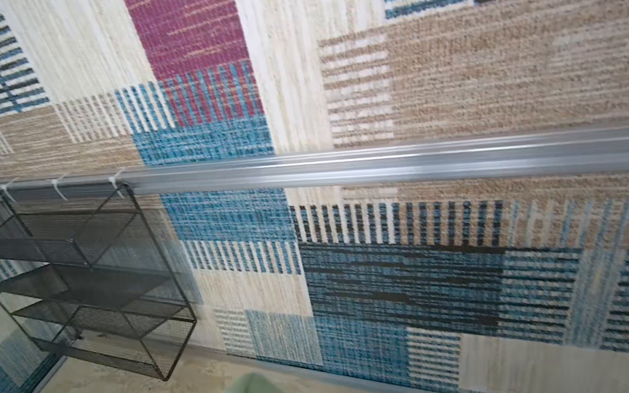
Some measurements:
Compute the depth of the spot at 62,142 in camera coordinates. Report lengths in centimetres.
approximately 52.9 centimetres
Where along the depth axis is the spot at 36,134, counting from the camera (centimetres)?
approximately 53.2 centimetres
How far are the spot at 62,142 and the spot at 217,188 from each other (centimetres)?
approximately 29.6 centimetres
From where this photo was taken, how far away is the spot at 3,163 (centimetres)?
approximately 58.7 centimetres
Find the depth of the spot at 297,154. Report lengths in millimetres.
approximately 440 millimetres
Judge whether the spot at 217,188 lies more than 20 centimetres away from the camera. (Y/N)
Y
